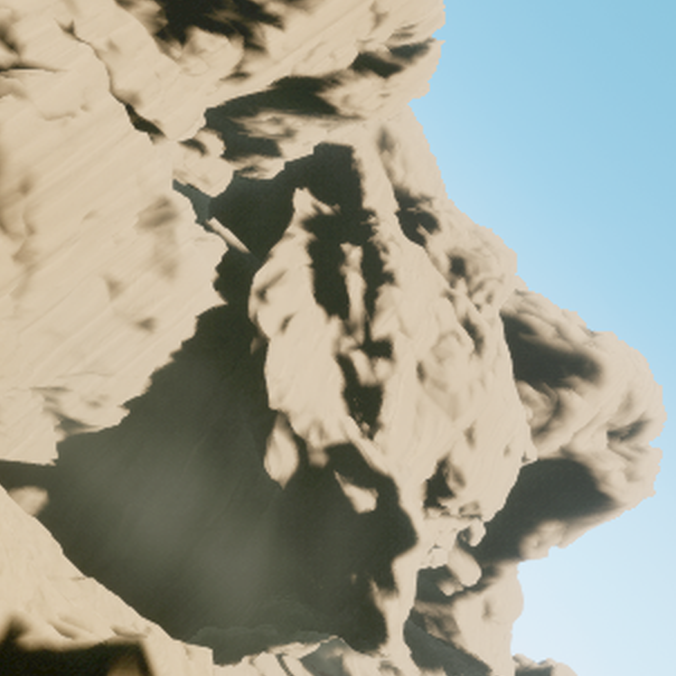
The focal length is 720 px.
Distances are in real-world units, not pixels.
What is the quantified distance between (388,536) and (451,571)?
44638 mm

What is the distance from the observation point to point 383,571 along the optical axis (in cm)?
4150

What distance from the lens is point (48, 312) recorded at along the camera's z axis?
34.1m

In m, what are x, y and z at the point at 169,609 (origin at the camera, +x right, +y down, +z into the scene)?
(-8.41, 13.32, 40.83)

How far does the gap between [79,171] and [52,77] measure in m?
3.92

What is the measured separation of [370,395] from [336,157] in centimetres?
2423

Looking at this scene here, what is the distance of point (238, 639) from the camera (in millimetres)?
57641

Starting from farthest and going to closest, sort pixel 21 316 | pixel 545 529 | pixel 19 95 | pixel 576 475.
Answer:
pixel 545 529 → pixel 576 475 → pixel 21 316 → pixel 19 95

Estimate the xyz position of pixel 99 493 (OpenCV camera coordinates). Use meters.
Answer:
(-11.82, 7.34, 39.32)

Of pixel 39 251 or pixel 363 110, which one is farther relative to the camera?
pixel 363 110

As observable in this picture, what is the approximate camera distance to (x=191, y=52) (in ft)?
113

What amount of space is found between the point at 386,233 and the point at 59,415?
27605 millimetres

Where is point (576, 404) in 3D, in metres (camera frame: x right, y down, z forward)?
(23.60, 6.04, 71.37)

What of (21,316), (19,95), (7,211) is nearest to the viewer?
(19,95)

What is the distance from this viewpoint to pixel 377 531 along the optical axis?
41574 mm

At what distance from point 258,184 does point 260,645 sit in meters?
34.8

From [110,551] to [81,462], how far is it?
4620 mm

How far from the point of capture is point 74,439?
3966 centimetres

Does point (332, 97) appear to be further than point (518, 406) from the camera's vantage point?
No

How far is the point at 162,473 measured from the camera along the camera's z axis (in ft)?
131

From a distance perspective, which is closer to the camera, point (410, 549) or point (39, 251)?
point (39, 251)

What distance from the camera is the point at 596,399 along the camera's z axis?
7321cm

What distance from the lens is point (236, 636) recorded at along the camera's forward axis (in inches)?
2264
